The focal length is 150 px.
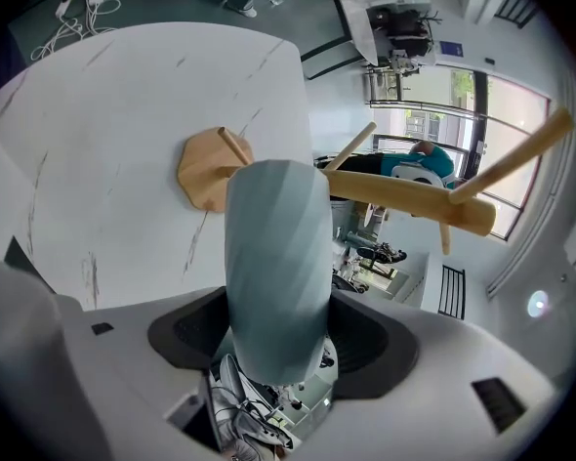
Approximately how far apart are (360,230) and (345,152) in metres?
4.453

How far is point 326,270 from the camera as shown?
0.254ft

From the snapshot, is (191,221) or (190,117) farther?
(191,221)

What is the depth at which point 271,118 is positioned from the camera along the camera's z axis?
0.291 m

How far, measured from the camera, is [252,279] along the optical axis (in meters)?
0.066

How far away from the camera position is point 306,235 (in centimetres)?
6.8

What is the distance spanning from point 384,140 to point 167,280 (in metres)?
4.378

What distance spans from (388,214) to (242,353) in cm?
437.8

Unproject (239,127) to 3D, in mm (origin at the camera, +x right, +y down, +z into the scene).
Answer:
(-96, -207, 248)

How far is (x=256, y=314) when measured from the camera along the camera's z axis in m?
0.067

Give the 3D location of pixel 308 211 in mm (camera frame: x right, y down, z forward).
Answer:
(10, -9, 67)

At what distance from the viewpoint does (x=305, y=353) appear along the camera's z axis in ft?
0.240

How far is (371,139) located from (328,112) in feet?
6.993

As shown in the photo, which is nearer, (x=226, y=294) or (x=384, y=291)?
(x=226, y=294)

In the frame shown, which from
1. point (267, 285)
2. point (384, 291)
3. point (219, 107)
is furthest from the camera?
point (384, 291)

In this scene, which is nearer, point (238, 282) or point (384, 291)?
point (238, 282)

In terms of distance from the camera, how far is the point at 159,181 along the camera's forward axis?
18.3 centimetres

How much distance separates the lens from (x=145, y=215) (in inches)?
7.20

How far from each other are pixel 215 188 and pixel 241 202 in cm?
22.9

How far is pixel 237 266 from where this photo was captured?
0.068m

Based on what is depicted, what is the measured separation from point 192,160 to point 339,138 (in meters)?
2.417

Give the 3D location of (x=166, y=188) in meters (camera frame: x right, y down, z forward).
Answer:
(-0.202, -0.067, 0.196)

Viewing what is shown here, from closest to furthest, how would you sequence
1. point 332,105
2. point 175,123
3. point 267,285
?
point 267,285, point 175,123, point 332,105
